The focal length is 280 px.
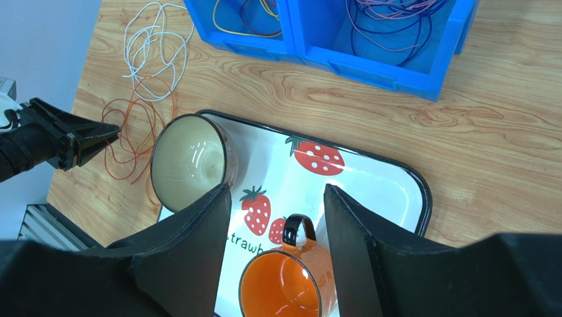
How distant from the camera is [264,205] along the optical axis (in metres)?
0.377

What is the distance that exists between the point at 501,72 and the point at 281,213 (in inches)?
11.02

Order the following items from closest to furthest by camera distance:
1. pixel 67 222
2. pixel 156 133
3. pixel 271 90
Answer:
pixel 271 90, pixel 156 133, pixel 67 222

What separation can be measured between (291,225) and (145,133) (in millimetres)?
357

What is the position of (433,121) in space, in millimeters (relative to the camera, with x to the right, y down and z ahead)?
(164, -36, 298)

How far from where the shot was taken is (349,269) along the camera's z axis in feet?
0.307

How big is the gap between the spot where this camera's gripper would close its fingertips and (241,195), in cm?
25.4

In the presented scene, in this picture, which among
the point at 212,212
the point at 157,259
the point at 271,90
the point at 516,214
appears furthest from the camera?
the point at 271,90

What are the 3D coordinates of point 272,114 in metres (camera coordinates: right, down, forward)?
(-0.008, -0.057, 0.390)

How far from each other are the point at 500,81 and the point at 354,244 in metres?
0.288

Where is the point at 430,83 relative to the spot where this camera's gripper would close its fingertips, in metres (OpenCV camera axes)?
(0.134, -0.081, 0.097)

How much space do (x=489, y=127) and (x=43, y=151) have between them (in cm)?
55.3

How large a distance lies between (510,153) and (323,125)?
0.619 ft

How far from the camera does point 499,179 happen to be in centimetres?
26.7

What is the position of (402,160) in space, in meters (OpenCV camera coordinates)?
(0.136, 0.004, 0.308)

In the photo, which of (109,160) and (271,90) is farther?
(109,160)

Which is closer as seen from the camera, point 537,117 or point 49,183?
point 537,117

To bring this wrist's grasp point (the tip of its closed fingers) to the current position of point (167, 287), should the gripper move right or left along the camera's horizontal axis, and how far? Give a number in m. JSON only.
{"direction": "left", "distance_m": 0.025}

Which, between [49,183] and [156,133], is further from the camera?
[49,183]

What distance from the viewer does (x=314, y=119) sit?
36.1 centimetres

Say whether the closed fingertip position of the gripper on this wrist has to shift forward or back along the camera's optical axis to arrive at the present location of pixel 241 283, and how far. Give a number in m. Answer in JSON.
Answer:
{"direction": "forward", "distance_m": 0.132}

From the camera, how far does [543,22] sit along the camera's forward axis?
264 millimetres

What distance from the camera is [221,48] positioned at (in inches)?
15.96

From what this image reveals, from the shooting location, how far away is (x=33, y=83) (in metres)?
0.611

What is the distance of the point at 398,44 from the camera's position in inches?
12.49

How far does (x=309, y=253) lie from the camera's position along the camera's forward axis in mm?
288

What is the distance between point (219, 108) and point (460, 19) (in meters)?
0.321
